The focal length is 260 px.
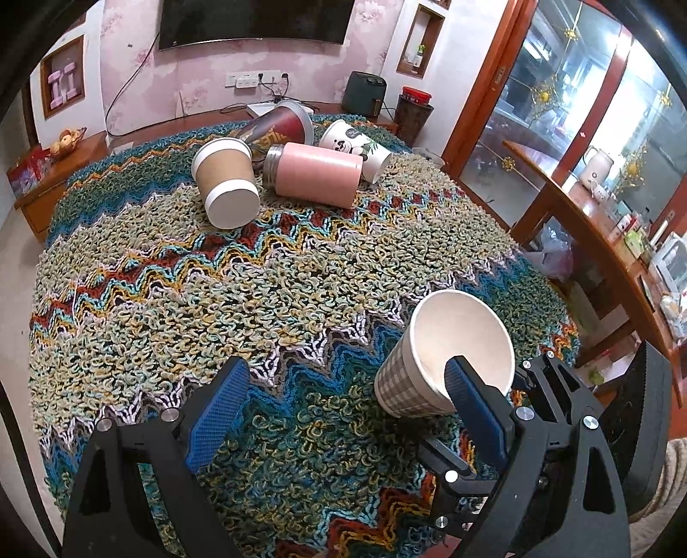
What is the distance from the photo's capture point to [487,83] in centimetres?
118.0

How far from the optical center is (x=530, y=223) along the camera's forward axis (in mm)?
766

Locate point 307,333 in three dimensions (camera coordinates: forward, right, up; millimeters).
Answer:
(203, -29, -37)

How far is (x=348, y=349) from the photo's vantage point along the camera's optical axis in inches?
8.07

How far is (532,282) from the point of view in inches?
12.44

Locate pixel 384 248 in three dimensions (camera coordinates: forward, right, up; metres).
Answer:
(0.279, 0.042, 0.041)

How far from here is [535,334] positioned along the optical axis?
260 mm

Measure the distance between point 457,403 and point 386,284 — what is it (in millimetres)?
162

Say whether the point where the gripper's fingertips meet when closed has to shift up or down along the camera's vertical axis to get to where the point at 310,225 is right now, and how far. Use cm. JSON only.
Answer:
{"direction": "up", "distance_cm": 9.9}

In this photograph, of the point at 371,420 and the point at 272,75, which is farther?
the point at 272,75

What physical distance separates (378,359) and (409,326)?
0.087m

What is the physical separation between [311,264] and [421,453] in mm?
181

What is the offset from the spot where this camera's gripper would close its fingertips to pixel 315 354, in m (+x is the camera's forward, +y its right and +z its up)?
(0.066, -0.022, -0.017)

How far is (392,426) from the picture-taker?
173 mm

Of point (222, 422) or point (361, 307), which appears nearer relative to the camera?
point (222, 422)

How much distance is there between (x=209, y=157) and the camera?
0.216m

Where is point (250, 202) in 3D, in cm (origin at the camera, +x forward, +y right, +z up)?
(22.6, -8.8, 7.9)

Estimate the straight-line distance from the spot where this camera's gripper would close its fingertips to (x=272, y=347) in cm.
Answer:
8.2

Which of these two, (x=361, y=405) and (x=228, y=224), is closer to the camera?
(x=361, y=405)

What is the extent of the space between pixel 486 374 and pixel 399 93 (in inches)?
80.51

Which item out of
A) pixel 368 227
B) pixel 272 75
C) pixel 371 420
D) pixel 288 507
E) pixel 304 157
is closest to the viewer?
pixel 288 507

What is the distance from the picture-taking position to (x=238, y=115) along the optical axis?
1.131 metres

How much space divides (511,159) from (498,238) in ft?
5.357

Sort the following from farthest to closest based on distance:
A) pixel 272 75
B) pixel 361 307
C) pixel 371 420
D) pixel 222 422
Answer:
1. pixel 272 75
2. pixel 361 307
3. pixel 371 420
4. pixel 222 422

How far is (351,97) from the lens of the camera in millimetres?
1344

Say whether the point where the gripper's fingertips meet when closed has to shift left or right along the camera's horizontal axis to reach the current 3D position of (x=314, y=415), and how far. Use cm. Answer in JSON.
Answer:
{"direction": "left", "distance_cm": 2.0}

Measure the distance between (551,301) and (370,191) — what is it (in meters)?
0.314
